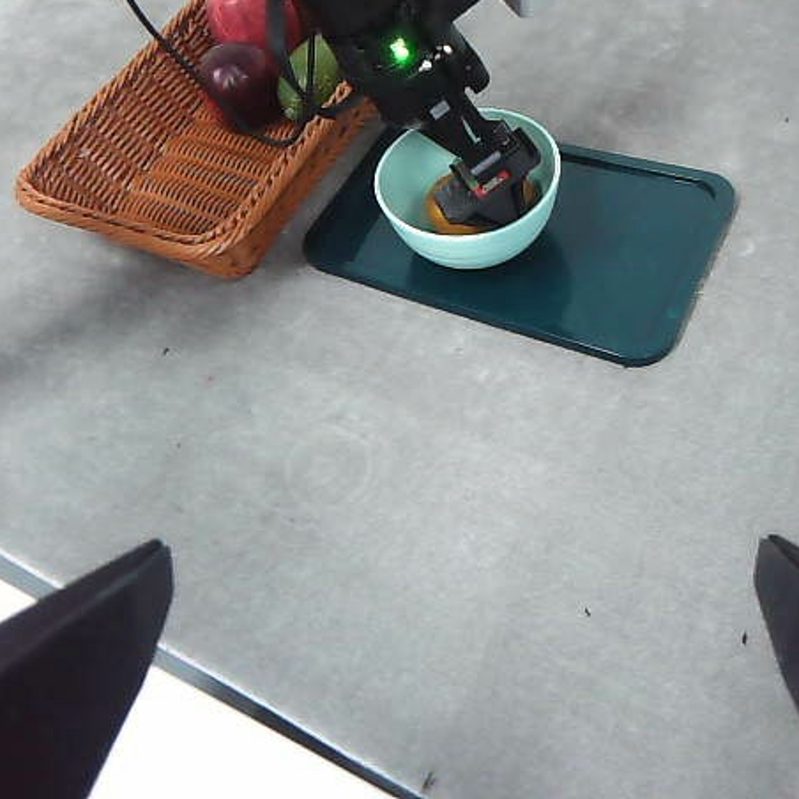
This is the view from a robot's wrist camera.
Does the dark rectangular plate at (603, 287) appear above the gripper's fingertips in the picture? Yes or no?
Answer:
Yes.
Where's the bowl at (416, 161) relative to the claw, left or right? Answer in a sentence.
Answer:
It's left for the bowl.
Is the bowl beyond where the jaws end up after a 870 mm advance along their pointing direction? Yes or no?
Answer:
no
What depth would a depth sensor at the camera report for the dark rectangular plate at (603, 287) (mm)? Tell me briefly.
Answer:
504 mm or so.
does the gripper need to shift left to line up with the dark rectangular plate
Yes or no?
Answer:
no
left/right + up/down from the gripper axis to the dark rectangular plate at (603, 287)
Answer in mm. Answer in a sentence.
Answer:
It's 89 mm right and 60 mm down in the gripper's frame.
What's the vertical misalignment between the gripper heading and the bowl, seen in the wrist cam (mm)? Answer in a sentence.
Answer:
That's 12 mm up, gripper frame.
